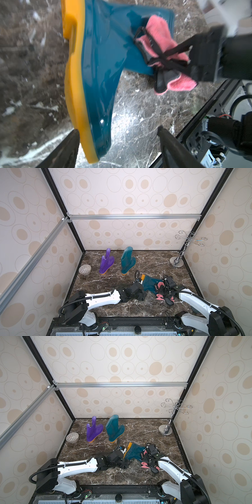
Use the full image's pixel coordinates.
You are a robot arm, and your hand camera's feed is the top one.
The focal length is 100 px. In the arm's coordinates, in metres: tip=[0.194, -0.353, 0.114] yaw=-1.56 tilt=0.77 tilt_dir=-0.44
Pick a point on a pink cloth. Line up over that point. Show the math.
Pink cloth: pixel (162, 38)
Going straight down, the gripper lands at: (96, 117)
Gap right in the image ≈ 0.110 m
Gap up in the image ≈ 0.141 m
Image right, in the arm's axes = (cos(yaw), sin(yaw)) = (cos(-1.56), sin(-1.56)) = (0.011, -1.000)
Image up, in the arm's axes = (-sin(yaw), cos(yaw)) = (1.000, 0.011)
Move = gap right × image right + gap up × image up = 0.110 × (0.011, -1.000) + 0.141 × (1.000, 0.011) = (0.142, -0.108) m
Goal = tip + move = (0.194, -0.353) + (0.142, -0.108) = (0.336, -0.461) m
Distance to move = √(0.142² + (-0.108)²) = 0.178 m
Already lined up (within 0.02 m)? 0.178 ≥ 0.02, so no
